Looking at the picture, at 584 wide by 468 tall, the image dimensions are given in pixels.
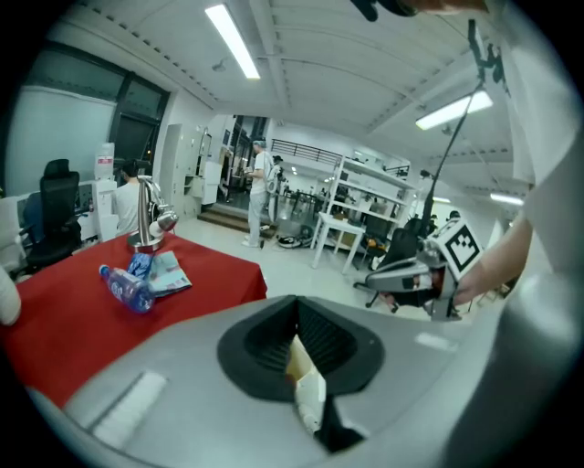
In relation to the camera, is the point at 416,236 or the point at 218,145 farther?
the point at 218,145

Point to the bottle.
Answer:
(123, 285)

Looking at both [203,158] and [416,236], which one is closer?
[416,236]

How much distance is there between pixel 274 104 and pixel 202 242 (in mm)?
3262

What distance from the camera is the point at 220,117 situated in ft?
9.47

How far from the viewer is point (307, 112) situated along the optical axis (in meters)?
2.55

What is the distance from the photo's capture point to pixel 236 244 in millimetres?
2145

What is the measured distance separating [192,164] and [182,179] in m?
0.37

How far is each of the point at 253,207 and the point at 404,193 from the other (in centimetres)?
354.2

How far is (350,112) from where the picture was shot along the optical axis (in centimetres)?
221.1

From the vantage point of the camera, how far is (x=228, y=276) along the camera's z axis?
0.38 metres

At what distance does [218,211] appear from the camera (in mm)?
2998

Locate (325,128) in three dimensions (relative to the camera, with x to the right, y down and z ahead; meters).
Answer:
(0.720, -2.301, 2.735)

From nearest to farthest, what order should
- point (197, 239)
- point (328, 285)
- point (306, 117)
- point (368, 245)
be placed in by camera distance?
point (328, 285) → point (197, 239) → point (368, 245) → point (306, 117)

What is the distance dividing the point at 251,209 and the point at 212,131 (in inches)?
110.31

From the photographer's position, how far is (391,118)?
165.7 cm

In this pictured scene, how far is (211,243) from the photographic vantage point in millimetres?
1950

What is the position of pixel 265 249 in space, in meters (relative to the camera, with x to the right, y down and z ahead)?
(-0.470, 0.370, 2.240)
